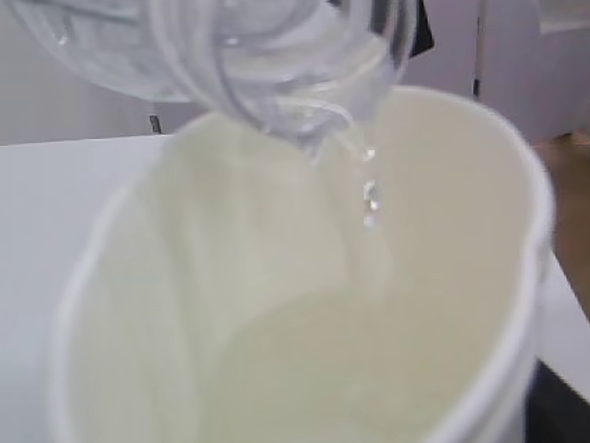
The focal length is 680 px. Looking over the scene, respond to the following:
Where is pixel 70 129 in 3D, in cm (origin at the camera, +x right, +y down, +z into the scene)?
(-37.5, -15.4, 117.9)

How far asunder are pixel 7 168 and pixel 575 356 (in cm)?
40.6

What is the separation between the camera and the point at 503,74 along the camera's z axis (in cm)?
167.3

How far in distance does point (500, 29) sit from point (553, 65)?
19.3 cm

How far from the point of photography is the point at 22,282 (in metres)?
0.390

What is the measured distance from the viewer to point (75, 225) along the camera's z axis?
1.431 ft

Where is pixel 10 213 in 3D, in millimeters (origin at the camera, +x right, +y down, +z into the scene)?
(-182, -5, 455)

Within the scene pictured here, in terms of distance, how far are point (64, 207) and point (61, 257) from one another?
6.0cm

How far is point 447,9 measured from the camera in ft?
5.162

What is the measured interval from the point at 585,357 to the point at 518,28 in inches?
58.12

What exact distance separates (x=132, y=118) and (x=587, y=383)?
1.274 meters

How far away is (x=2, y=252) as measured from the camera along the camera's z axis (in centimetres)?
41.8

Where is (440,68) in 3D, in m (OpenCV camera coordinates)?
(0.357, -0.375, 1.653)

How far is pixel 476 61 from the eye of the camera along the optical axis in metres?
1.650

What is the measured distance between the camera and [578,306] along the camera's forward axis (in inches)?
12.93

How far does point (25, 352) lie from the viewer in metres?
0.341

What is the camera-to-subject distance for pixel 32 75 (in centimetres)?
104.3

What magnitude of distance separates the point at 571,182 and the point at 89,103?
1.171m
